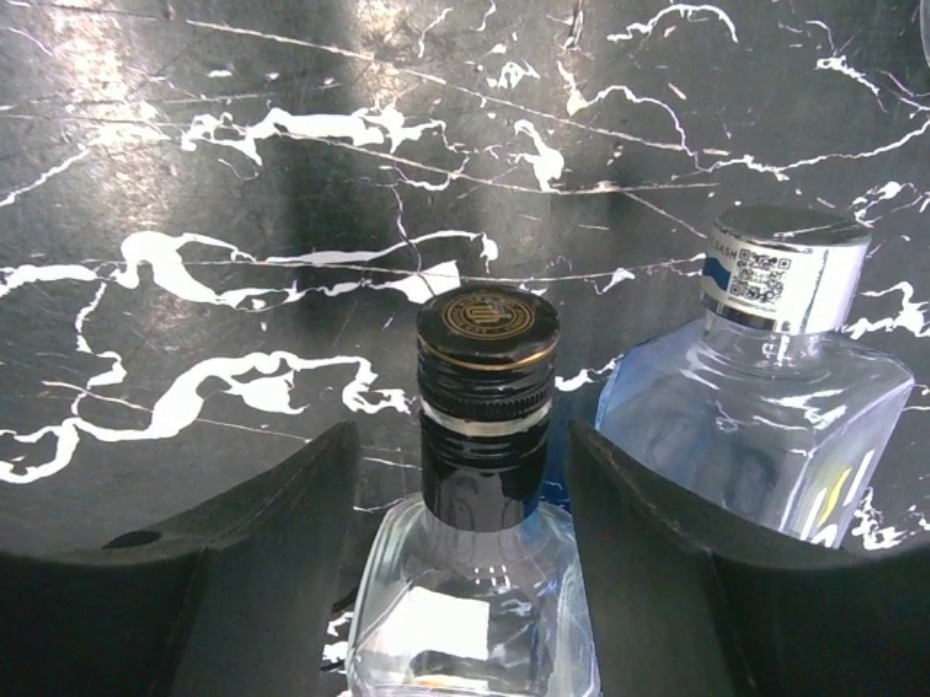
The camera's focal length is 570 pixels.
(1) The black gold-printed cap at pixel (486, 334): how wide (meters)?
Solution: 0.026 meters
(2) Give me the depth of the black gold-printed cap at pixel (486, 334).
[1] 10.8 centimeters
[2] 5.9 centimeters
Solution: 1
